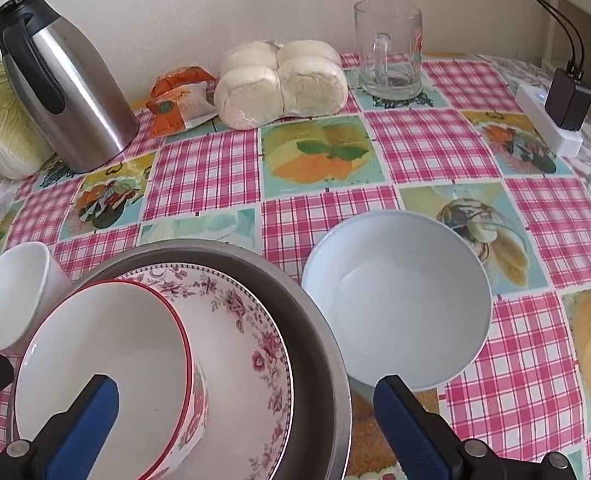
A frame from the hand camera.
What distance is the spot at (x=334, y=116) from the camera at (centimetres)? Maybe 37.1 cm.
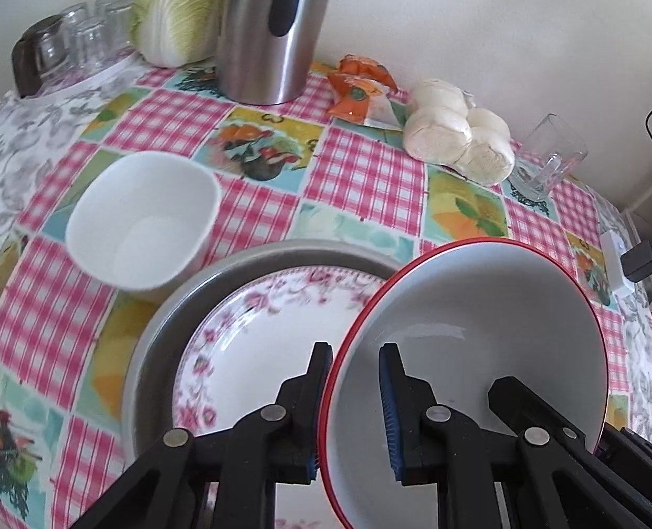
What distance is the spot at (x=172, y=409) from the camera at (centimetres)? Maybe 14.3 cm.
